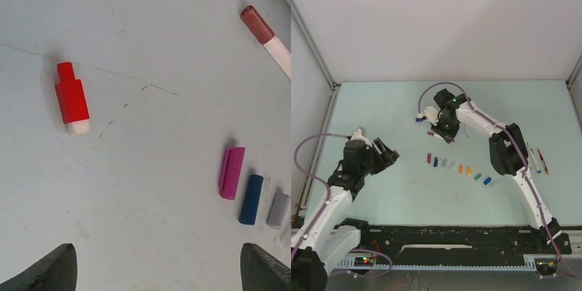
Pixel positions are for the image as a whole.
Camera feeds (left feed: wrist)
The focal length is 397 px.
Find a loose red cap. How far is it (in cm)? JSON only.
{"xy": [69, 97], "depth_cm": 22.6}
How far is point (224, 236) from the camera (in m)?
0.315
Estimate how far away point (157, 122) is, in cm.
27.3
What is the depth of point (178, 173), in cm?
28.6
